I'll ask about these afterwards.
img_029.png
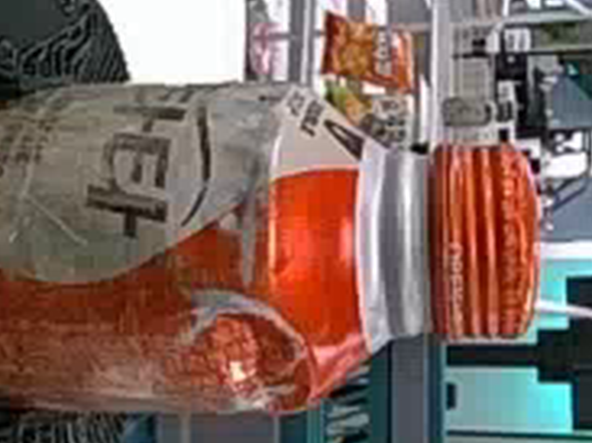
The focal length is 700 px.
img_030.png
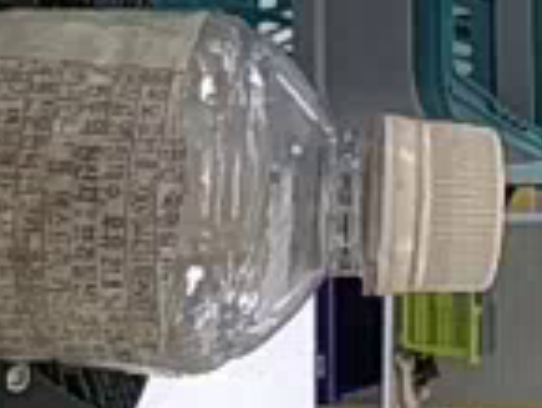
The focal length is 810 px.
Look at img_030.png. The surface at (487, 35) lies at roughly fifty-six centimetres from the camera.
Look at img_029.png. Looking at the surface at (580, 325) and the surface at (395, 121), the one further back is the surface at (395, 121).
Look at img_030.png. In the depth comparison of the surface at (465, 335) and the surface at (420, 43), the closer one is the surface at (420, 43).
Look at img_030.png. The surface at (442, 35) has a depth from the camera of twenty-eight centimetres.
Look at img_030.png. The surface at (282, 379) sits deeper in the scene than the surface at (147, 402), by eighteen centimetres.
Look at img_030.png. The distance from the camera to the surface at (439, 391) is two hundred thirty-two centimetres.
